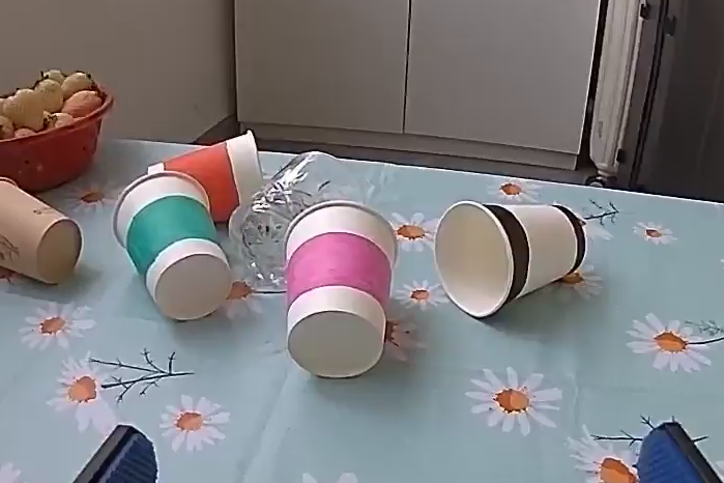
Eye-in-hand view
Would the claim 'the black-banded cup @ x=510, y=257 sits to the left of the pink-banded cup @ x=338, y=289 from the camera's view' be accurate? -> No.
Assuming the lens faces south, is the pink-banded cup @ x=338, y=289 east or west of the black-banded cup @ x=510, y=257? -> East.
